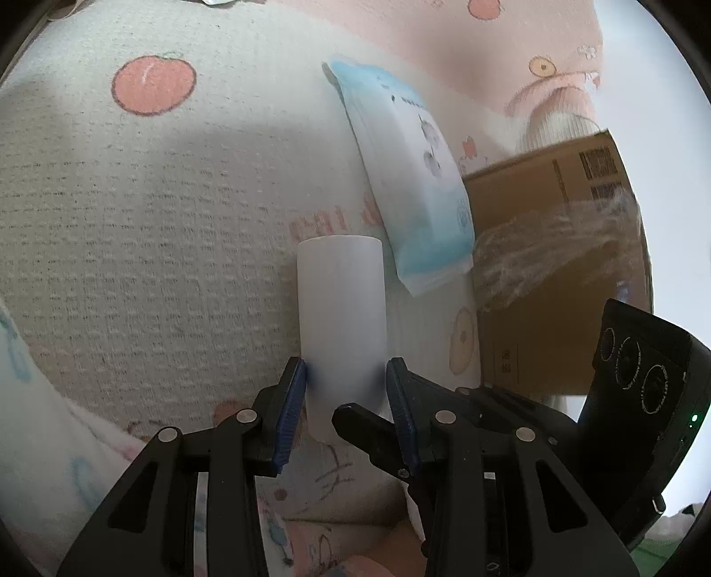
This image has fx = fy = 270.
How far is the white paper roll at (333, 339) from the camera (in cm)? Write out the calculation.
Real size ≈ 4.0 cm
Edges: (301, 341), (386, 337)
Apparent size = √((386 − 301)² + (341 − 337)²) = 85 px
Distance from the camera = focal length × real size ÷ apparent size = 270 × 4.0 ÷ 85 = 12.7 cm
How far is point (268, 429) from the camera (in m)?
0.075
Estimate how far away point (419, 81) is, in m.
0.271
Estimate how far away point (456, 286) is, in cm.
25.1
